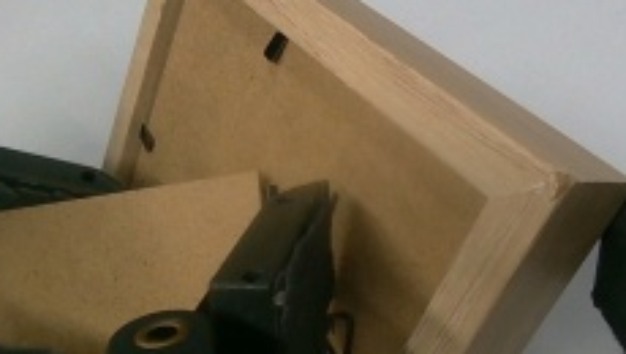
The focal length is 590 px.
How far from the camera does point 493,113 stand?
3.19 inches

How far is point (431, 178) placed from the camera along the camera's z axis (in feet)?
0.283

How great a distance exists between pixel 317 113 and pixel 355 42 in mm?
16

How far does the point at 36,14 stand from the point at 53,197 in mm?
243

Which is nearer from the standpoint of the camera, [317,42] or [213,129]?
[317,42]

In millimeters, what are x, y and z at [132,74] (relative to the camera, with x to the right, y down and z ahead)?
(-45, -26, 161)

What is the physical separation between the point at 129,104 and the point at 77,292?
5.3cm

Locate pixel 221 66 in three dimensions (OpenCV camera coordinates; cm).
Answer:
(-1.9, -2.3, 13.2)

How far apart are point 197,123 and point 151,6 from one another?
31mm

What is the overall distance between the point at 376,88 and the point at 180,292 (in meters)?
0.056

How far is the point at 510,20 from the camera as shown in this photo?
0.728ft

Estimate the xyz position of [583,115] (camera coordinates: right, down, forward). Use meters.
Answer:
(0.090, -0.021, 0.186)

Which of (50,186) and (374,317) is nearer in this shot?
(374,317)

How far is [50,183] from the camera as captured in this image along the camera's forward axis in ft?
0.457

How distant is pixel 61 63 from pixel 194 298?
0.239 metres

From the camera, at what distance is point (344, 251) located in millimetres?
98

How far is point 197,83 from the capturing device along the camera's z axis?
0.141 meters

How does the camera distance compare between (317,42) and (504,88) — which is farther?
(504,88)

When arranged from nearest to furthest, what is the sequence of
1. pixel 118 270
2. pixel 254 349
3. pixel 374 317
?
pixel 254 349 < pixel 374 317 < pixel 118 270

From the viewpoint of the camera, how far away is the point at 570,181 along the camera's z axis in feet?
0.218

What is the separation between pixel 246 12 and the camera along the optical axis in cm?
12.3

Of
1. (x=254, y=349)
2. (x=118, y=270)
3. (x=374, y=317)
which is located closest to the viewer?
(x=254, y=349)

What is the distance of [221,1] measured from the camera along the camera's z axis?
0.430 feet
